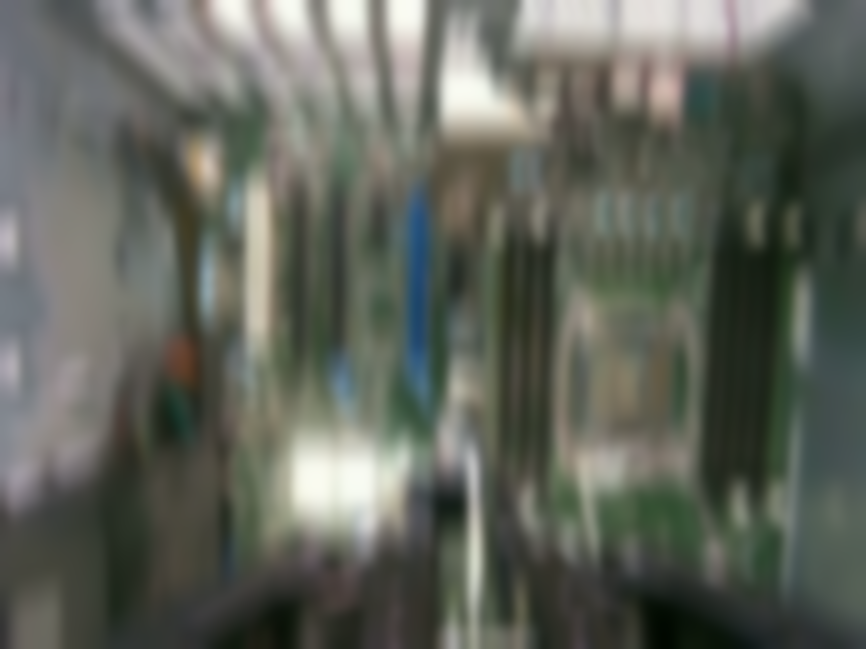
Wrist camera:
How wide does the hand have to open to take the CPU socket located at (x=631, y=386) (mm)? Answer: 76 mm
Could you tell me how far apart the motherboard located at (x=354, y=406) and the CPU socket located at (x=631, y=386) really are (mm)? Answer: 150 mm
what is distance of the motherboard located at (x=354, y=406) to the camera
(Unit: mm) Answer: 271 mm
